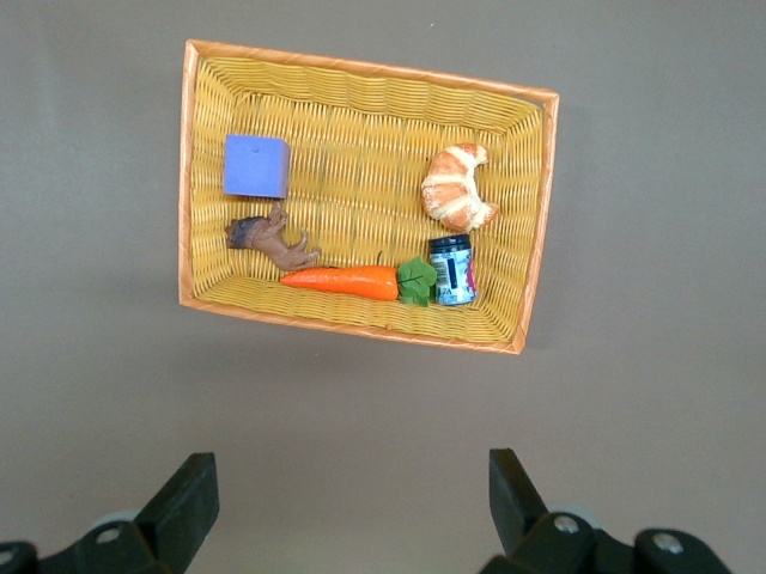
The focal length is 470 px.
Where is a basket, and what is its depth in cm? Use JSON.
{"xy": [363, 124], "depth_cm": 54.0}
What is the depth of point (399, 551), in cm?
61.9
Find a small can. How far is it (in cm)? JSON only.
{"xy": [450, 251], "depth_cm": 52.2}
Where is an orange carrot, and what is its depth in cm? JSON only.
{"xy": [374, 281], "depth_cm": 53.9}
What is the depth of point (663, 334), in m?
0.575
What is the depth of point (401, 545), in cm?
61.8
